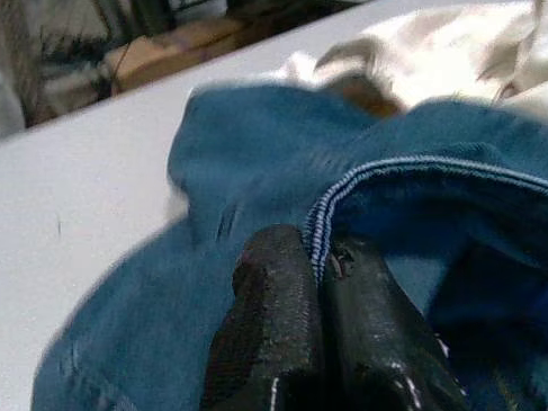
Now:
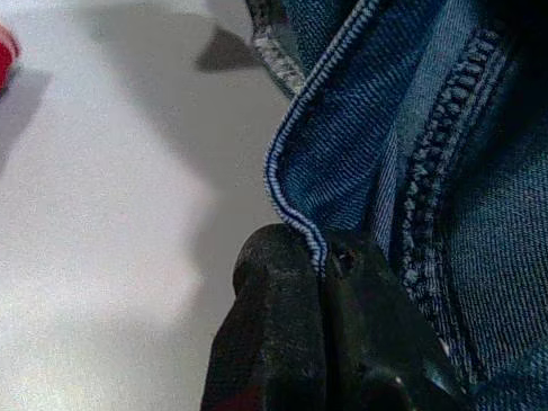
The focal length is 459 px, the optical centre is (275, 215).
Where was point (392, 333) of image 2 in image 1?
on the gripper
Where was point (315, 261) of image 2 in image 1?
on the gripper
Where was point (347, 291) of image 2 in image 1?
on the gripper
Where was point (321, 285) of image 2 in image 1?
on the gripper
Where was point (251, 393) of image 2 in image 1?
on the gripper
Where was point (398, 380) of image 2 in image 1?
on the gripper
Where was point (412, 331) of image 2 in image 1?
on the gripper
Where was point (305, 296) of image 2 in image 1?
on the gripper
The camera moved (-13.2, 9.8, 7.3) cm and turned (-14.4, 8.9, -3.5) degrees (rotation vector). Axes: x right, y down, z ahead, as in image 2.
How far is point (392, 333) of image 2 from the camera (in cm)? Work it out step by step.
Same point in image 1: it moves with the camera, so can't triangulate
Estimated depth ~ 6.3 cm
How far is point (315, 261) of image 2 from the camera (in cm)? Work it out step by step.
Same point in image 1: it moves with the camera, so can't triangulate
Estimated depth ~ 8.0 cm
